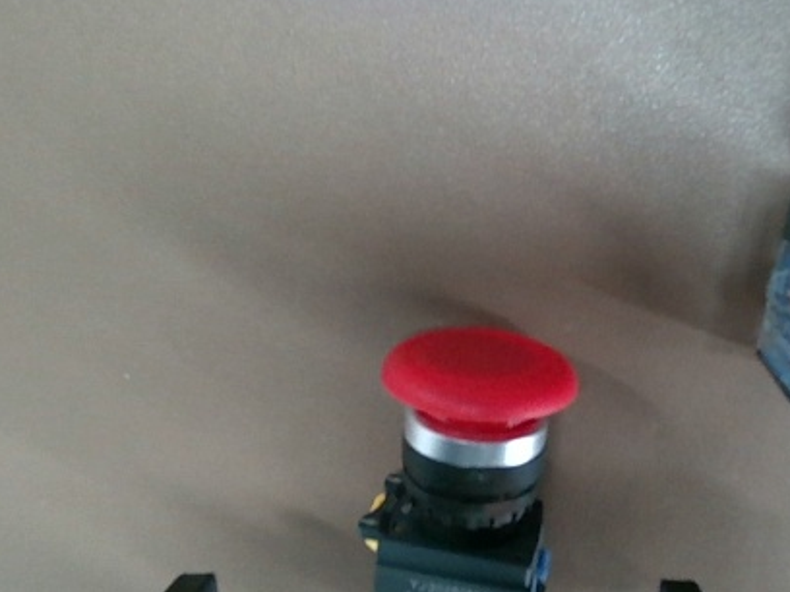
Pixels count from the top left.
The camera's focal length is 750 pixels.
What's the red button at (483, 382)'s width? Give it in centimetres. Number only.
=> 3.8
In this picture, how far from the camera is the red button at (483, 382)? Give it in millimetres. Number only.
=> 142
